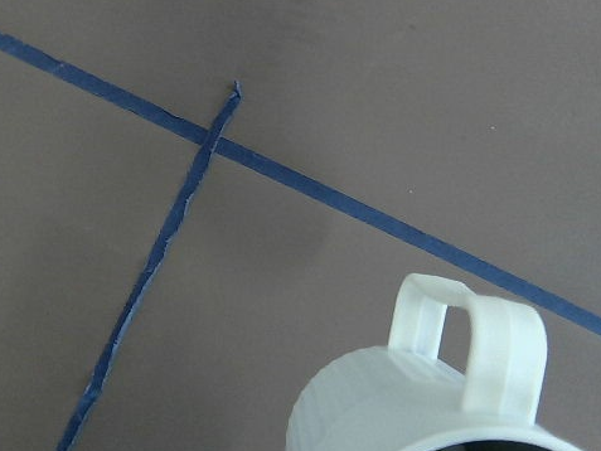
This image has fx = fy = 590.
Depth to the point at (314, 106), please. Roughly is fine.
Around 35 centimetres
Which of the point at (310, 430) and the point at (308, 155) is at the greater distance from the camera?
The point at (308, 155)
What is the Euclidean distance between the point at (213, 323) and the point at (199, 357)? Roughly is fine.
Around 2 centimetres
